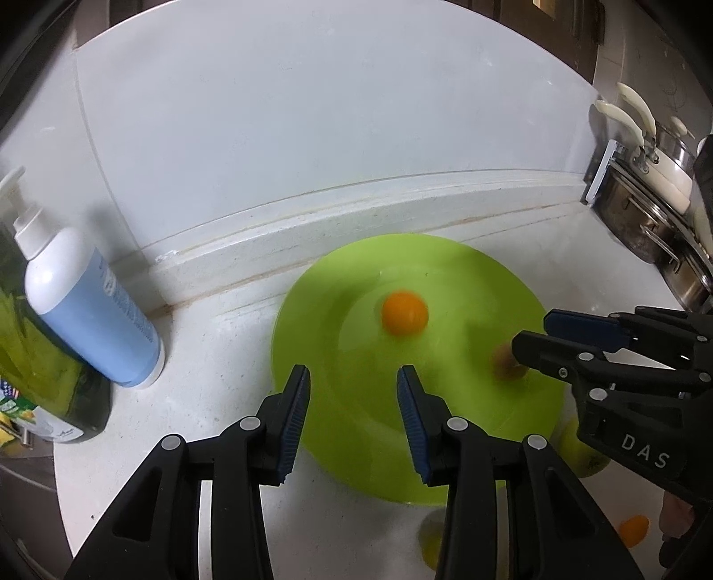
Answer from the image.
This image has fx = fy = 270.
Input: I'm trying to figure out if pixel 218,227 or pixel 275,262 is closer to the camera. Which?
Output: Pixel 218,227.
Input: What's the camera depth reading for pixel 346,213 (centimetres)? A rough figure will do. Write numbers in words.
Output: Twenty-three centimetres.
Input: How far off is pixel 345,304 from whoever took this picture (centimetres)? A rough figure will do. Write numbers in words.
Output: Twenty-one centimetres.
Input: Camera distance of pixel 264,306 (centimetres)? A rough figure will do. Write numbers in words.
Output: Twenty-two centimetres.
